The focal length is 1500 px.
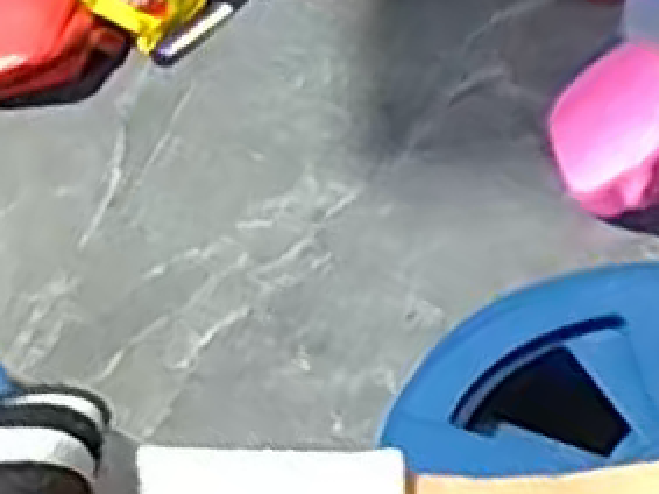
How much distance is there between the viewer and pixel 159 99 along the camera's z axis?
3.672ft

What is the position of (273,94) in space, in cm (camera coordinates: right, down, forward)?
(-4.2, -11.3, 111.7)

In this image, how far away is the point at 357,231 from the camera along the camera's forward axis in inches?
39.85

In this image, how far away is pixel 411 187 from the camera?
1.04m

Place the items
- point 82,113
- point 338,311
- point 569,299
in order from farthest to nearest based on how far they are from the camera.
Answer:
point 82,113
point 338,311
point 569,299

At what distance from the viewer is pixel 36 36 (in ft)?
3.69

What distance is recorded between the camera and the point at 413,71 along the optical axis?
113.5 centimetres

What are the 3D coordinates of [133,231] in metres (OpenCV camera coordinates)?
(-0.133, -0.010, 1.016)

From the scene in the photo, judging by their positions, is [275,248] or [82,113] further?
[82,113]

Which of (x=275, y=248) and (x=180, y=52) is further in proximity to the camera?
(x=180, y=52)

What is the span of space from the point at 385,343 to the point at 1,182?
0.30 meters

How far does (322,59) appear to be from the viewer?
1147 millimetres

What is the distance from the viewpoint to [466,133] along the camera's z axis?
1.09 meters

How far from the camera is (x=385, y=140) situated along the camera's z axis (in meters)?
1.08

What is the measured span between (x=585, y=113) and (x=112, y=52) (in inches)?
14.05

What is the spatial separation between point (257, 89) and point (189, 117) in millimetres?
57

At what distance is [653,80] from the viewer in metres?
1.02

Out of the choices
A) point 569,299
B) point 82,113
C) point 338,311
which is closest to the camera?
point 569,299

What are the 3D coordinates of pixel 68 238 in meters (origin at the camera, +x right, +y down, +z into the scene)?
(-0.176, -0.006, 1.006)

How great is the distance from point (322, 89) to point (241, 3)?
0.14 metres

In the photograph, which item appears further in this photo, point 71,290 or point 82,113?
point 82,113

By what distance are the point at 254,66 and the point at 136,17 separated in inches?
3.94

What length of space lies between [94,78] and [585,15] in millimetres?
382
